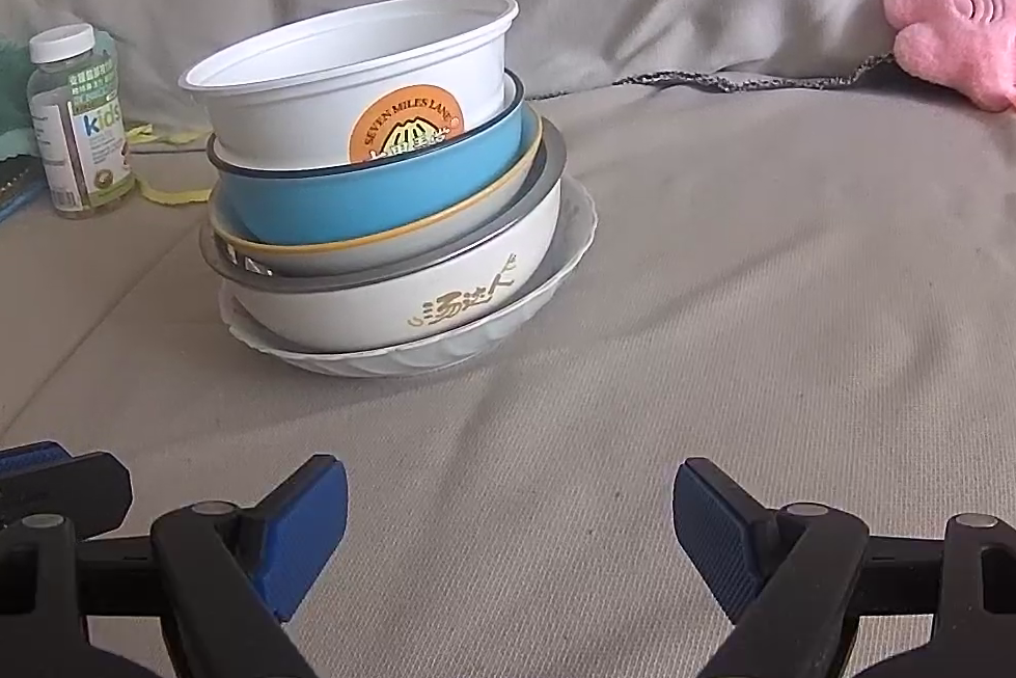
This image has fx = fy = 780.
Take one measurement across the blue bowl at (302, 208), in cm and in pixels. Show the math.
True size ≈ 13.2 cm
Opposite edges: (222, 204), (522, 134)
Apparent size = √((522 - 222)² + (204 - 134)²) = 308 px
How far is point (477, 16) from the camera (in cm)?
34.3
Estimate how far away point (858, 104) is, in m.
0.546
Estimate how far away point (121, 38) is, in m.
0.736
